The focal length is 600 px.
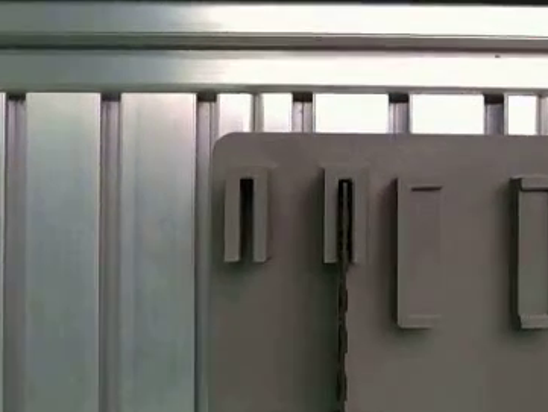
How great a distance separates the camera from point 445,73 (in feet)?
0.804

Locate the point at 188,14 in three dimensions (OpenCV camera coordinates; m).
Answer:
(-0.035, -0.079, 0.249)

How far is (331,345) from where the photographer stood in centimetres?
24.2

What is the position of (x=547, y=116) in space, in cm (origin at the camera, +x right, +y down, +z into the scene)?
(11.4, -3.7, 24.3)

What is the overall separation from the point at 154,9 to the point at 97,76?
3.6cm

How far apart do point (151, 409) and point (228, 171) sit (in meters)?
0.107

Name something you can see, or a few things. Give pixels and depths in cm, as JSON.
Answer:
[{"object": "ram", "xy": [343, 285], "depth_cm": 22.4}, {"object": "slatted table", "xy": [56, 313], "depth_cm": 25.4}, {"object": "grey holder", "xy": [465, 391], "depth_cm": 23.9}]

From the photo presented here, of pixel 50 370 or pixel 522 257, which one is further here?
pixel 50 370

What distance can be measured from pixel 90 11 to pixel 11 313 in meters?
0.129

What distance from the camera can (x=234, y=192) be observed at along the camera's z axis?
8.68 inches

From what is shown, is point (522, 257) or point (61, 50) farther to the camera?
point (61, 50)

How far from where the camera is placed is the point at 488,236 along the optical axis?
0.237 m

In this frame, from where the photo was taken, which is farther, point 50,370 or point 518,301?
point 50,370

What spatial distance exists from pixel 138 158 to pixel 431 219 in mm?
121

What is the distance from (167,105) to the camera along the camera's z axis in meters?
0.251

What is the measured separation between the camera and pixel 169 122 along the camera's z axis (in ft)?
0.824

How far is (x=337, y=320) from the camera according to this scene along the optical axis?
0.241 m

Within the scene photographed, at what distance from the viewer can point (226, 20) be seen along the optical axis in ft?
0.814
